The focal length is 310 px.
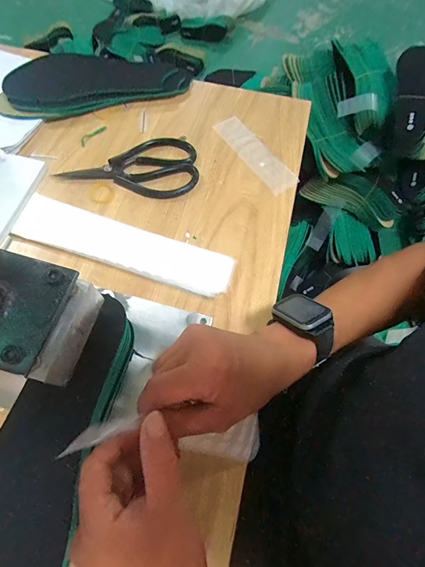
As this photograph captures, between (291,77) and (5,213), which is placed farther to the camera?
(291,77)

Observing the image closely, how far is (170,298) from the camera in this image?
0.364 metres

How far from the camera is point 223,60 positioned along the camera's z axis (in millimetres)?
1458

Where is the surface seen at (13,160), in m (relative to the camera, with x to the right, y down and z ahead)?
(-0.110, -0.068, 0.174)

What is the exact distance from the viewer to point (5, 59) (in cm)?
48.1

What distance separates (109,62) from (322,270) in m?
1.301

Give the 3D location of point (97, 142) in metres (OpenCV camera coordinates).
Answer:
(-0.167, -0.204, 0.456)

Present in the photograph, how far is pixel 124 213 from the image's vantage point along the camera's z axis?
1.338 ft

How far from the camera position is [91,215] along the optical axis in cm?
39.6

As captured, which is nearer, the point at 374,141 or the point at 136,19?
the point at 374,141

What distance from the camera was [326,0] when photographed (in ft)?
4.790

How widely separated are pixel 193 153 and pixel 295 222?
57.6 cm

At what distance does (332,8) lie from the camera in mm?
1483

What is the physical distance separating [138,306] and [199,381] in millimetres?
166

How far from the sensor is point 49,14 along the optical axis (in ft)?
5.394

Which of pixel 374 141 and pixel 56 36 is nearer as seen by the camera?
pixel 374 141

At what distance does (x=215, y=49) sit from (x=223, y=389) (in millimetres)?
1682

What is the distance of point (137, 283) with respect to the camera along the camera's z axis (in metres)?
0.370

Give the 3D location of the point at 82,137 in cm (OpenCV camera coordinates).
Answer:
(-19.0, -21.3, 45.9)

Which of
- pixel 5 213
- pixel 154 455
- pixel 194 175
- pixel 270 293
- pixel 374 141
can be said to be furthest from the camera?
pixel 374 141

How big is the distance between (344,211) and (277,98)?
47.8 centimetres

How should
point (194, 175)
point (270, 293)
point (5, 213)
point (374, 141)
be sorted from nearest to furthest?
point (5, 213) → point (270, 293) → point (194, 175) → point (374, 141)

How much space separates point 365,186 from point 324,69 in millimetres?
299
